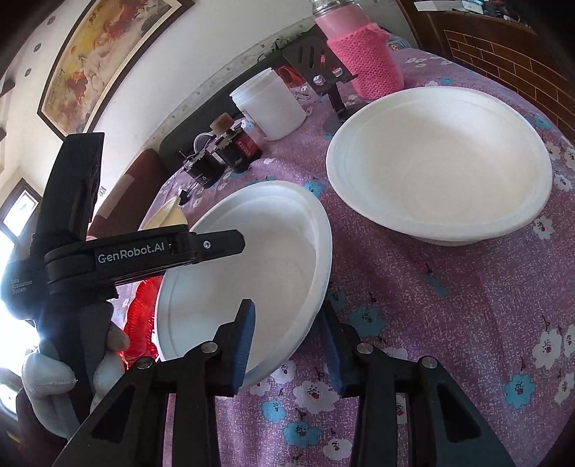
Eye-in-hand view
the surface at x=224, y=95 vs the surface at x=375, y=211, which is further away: The surface at x=224, y=95.
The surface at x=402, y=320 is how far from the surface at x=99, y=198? 310.5 cm.
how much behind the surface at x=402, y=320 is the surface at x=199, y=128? 120.0 cm.
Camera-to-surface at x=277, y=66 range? 99.1 cm.
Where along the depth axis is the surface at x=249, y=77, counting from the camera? 106.7 cm.
